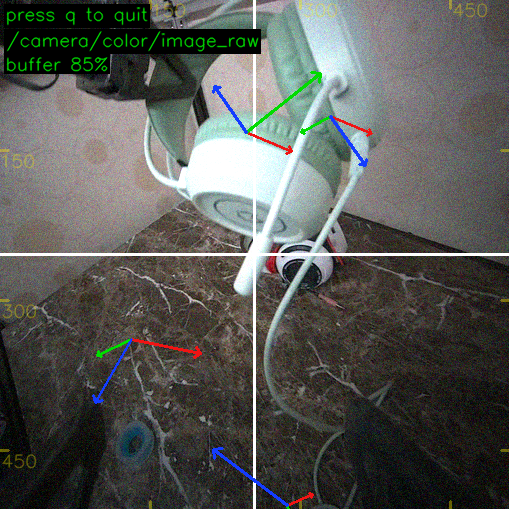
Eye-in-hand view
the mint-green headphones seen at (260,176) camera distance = 157 millimeters
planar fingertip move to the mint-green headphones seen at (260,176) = 21 millimeters to the right / 51 millimeters up
